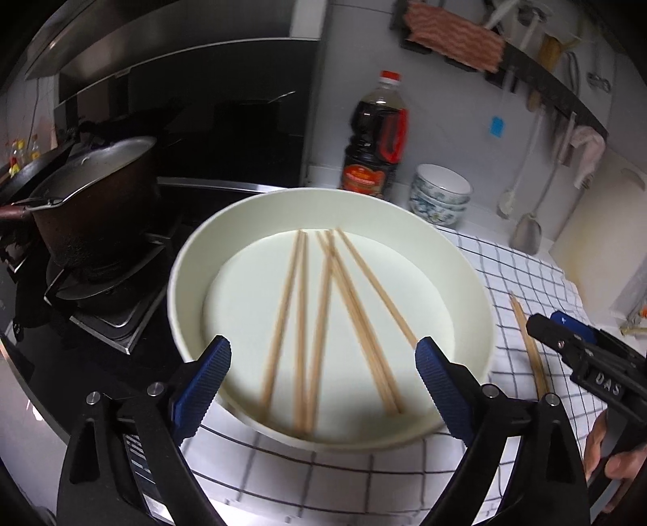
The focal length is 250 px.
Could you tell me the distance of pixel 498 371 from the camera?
231mm

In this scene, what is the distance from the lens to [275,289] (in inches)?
9.81

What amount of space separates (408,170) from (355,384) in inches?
17.70

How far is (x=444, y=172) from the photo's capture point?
42.3 cm

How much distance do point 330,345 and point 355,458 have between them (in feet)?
0.336

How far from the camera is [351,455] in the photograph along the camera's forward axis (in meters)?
0.158

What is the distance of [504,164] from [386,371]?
52.7cm

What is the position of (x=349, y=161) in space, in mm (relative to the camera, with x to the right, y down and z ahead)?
(44, -186, 394)

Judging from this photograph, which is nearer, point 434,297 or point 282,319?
point 282,319

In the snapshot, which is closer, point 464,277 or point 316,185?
point 464,277

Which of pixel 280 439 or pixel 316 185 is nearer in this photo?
pixel 280 439

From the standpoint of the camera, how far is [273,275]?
0.864 ft

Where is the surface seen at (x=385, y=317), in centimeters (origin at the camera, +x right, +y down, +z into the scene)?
(6.3, 4.7, 24.3)

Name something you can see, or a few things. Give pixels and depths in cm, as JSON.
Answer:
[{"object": "dark sauce bottle", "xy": [374, 137], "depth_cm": 35.9}]

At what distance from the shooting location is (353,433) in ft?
0.509

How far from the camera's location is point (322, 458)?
0.506ft

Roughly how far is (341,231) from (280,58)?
1.016 feet

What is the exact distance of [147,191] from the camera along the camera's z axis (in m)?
0.219
